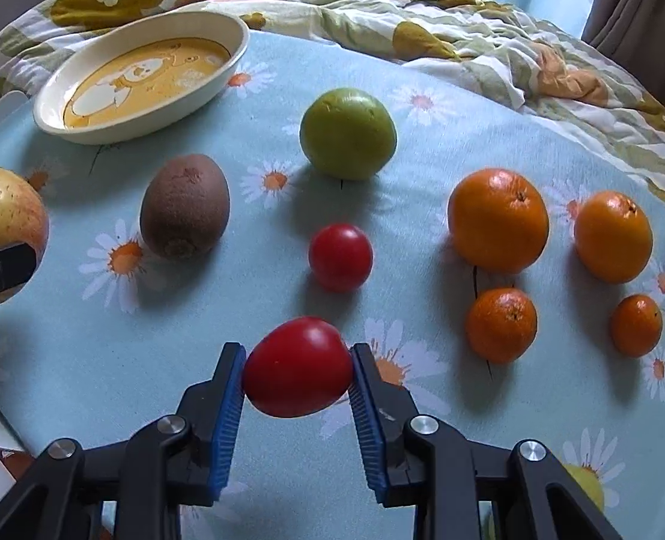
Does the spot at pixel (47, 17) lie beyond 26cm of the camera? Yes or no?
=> yes
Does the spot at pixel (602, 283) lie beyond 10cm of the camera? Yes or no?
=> yes
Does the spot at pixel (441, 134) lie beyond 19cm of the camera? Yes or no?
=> yes
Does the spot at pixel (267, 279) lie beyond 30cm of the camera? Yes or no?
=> no
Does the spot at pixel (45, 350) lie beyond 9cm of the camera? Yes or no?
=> yes
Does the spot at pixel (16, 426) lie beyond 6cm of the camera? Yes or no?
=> yes
